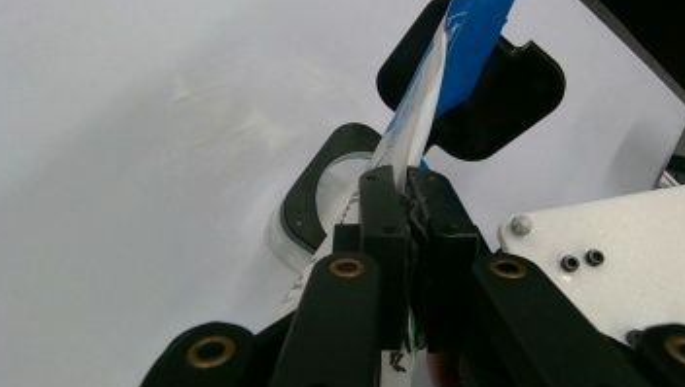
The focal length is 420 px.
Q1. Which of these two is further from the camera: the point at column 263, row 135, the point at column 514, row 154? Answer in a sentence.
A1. The point at column 514, row 154 is further.

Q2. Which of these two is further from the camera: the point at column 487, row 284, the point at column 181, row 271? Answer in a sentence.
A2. The point at column 181, row 271 is further.

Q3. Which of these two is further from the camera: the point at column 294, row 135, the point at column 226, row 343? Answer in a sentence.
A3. The point at column 294, row 135 is further.

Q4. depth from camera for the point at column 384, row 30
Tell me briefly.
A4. 35.2 centimeters from the camera.

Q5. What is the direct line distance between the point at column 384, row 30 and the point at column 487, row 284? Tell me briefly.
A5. Somewhere around 32.1 centimeters.

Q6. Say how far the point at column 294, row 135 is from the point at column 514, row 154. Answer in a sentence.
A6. My estimate is 19.0 centimeters.

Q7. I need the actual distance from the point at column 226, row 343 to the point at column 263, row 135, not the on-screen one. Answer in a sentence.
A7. They're about 24.9 centimeters apart.

